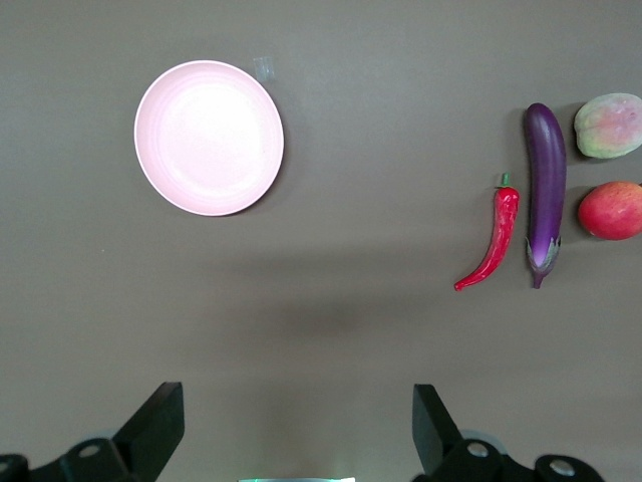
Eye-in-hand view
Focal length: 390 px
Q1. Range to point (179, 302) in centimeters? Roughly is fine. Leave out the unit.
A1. 58

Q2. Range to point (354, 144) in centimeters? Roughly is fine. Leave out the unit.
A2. 53

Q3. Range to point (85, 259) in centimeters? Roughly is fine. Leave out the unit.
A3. 57

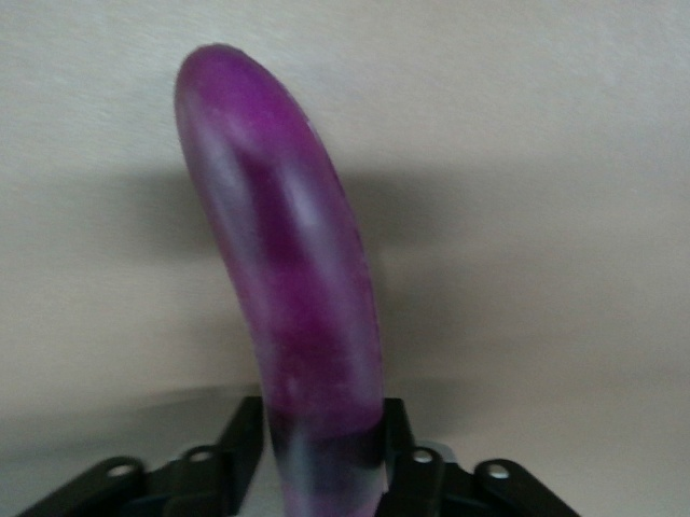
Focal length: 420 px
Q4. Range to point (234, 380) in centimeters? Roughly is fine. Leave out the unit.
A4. 15

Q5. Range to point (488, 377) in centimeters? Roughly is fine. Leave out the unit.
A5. 17

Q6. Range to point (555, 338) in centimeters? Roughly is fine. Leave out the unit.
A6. 17

